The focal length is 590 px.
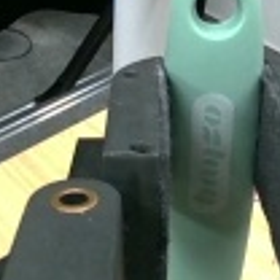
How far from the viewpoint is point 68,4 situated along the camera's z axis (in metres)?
1.883

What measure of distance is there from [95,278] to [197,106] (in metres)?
0.049

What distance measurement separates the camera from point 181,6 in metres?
0.093

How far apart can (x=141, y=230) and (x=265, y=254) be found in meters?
0.514

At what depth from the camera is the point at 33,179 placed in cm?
63.2

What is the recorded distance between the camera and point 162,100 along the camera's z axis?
0.298 feet

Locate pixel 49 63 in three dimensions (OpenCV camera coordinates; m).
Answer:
(-0.284, -0.246, 1.855)

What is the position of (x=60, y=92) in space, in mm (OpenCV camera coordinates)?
(-222, -136, 1660)

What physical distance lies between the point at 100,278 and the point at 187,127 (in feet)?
0.170

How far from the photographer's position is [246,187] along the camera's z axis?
118 mm

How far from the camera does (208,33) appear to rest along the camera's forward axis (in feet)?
0.307

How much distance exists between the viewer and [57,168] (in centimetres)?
64.4

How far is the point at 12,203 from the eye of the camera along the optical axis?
60.6 centimetres
